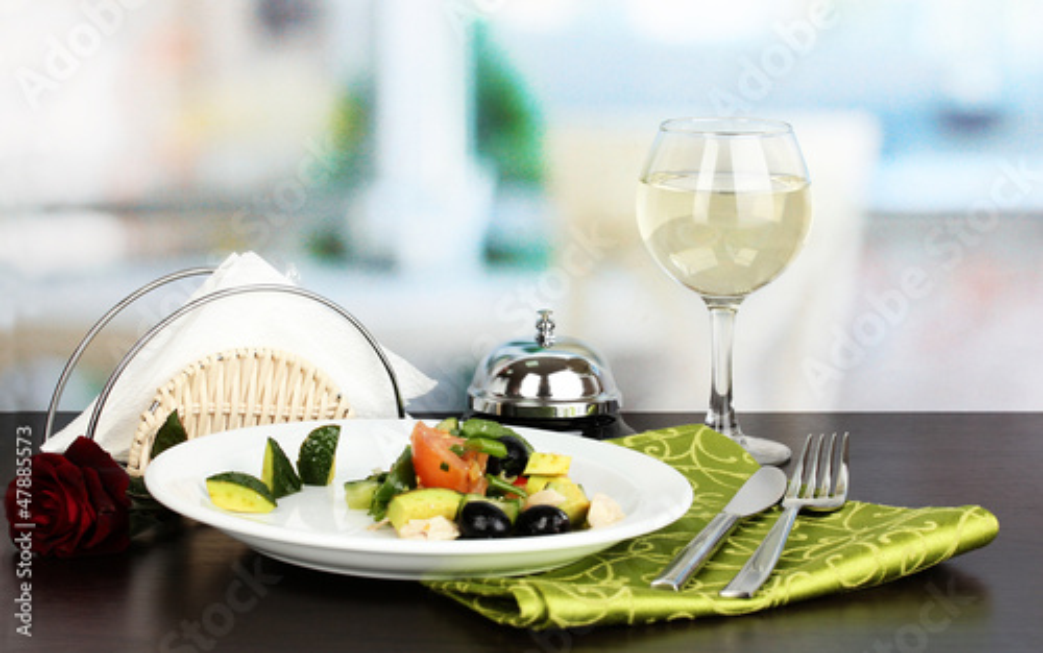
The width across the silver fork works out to 25 millimeters.
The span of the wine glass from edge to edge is 88 millimeters.
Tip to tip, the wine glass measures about 181 millimeters.
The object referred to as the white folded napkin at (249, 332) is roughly 208 millimeters long.
